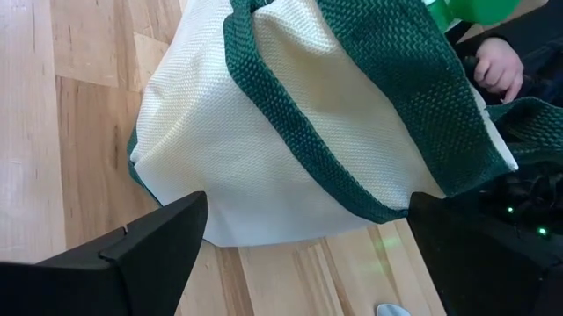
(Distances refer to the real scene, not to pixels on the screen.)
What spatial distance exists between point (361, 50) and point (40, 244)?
0.469 feet

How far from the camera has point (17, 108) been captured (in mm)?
131

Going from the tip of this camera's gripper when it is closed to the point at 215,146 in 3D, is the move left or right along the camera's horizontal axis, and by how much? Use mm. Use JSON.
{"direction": "left", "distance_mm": 36}

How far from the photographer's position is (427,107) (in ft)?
0.27

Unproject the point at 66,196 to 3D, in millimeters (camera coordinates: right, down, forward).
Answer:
(-100, 16, 130)

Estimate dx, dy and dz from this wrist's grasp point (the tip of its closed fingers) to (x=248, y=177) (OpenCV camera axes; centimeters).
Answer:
(-2.4, -1.2, 0.2)

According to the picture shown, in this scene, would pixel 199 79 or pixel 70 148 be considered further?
pixel 70 148

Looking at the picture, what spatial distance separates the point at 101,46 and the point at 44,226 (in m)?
0.12

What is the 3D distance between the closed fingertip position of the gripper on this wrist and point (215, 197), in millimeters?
41

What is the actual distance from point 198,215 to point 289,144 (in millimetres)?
40

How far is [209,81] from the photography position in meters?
0.09

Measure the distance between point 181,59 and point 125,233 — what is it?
2.66 inches

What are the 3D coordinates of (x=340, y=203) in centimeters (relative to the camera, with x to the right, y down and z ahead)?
(2.2, 1.6, 10.7)

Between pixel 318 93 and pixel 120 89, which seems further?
pixel 120 89

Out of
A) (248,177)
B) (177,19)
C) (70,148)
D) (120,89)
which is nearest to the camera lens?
(248,177)

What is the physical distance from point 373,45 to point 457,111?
0.03 metres

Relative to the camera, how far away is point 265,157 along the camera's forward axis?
10.4cm

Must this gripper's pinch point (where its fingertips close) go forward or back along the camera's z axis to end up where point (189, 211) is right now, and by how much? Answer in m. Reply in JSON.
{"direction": "back", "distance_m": 0.019}

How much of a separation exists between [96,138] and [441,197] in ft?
0.54

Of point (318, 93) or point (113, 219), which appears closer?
point (318, 93)

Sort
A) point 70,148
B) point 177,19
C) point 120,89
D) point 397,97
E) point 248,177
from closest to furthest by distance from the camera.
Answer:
point 397,97 < point 248,177 < point 70,148 < point 120,89 < point 177,19

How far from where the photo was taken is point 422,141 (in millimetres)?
89

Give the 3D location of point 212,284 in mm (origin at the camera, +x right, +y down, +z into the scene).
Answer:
(-41, 71, 163)

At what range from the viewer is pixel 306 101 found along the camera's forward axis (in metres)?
0.09

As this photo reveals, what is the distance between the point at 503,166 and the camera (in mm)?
86

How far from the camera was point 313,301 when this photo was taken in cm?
21.5

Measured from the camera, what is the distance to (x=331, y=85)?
87mm
